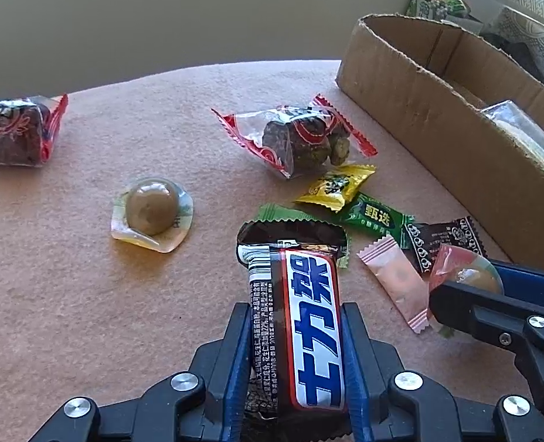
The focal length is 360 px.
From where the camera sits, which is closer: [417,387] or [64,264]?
[417,387]

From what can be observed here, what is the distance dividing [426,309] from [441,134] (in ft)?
0.356

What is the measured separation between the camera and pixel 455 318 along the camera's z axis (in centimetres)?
12.4

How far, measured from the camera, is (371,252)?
17.1 cm

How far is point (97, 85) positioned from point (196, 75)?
1.471 ft

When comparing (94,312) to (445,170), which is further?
(445,170)

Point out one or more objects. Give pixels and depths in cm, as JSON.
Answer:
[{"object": "brown chocolate bar", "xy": [312, 301], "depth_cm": 11.1}]

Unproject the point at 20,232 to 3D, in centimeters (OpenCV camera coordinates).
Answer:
(-12.4, 0.6, 14.6)

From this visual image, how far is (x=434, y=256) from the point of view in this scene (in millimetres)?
170

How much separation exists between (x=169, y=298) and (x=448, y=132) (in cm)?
17.7

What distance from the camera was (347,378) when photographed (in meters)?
0.091

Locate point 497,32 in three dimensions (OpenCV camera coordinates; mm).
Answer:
(738, -632, 906)

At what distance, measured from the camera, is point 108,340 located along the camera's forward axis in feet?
0.415

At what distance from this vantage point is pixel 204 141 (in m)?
0.206

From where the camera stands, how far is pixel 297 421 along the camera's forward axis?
0.094m

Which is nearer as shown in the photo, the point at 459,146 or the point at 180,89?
the point at 459,146

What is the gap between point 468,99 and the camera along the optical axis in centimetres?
30.8

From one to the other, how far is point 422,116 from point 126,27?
54.0 centimetres
